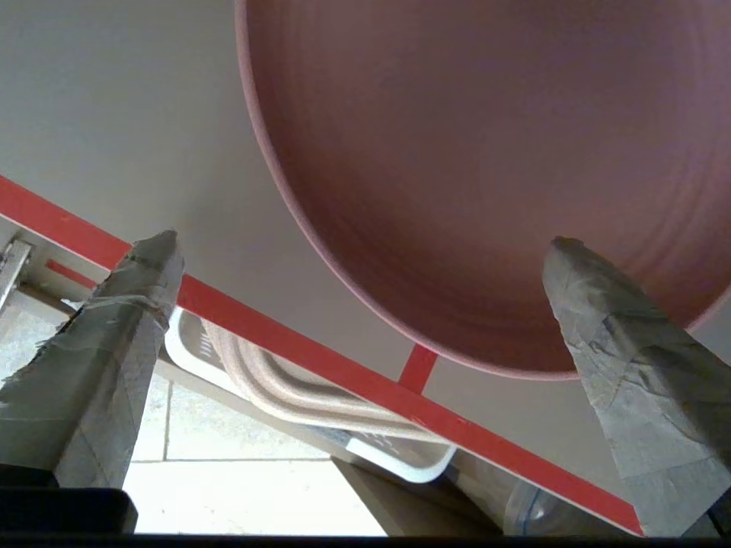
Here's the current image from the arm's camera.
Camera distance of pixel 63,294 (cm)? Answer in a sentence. From the viewpoint of this photo, pixel 63,294 is 48.5 centimetres away.
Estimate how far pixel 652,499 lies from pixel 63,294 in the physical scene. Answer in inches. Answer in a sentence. In the real scene, pixel 63,294 and pixel 652,499 are separated by 21.2 inches, point to point.
